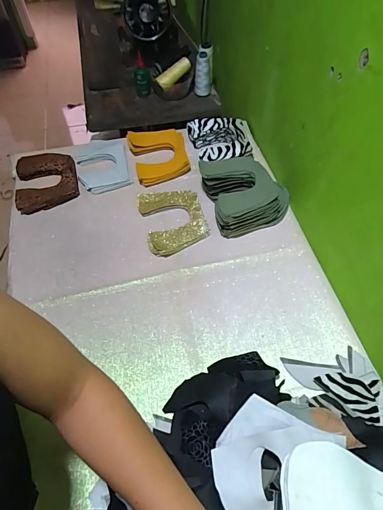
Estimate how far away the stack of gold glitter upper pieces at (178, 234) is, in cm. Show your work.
Edge pixels: (151, 192), (168, 256)
Real size ~ 14.2 cm
Size in the image = sqrt((168 - 151)**2 + (256 - 192)**2) = 66 px
Focal length ~ 340 px
Depth = focal length * real size / size in the image = 340 * 14.2 / 66 = 73.2 cm
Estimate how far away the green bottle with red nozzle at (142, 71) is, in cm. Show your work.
Edge pixels: (138, 50), (144, 98)
Real size ~ 13.7 cm
Size in the image = sqrt((144 - 138)**2 + (98 - 50)**2) = 48 px
Depth = focal length * real size / size in the image = 340 * 13.7 / 48 = 97.0 cm
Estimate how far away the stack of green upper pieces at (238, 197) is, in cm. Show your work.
Edge pixels: (205, 193), (288, 193)
Real size ~ 18.0 cm
Size in the image = 288 - 205 = 83 px
Depth = focal length * real size / size in the image = 340 * 18.0 / 83 = 73.7 cm
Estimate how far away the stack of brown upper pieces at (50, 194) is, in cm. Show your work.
Edge pixels: (15, 193), (79, 193)
Real size ~ 15.0 cm
Size in the image = 79 - 15 = 64 px
Depth = focal length * real size / size in the image = 340 * 15.0 / 64 = 79.7 cm
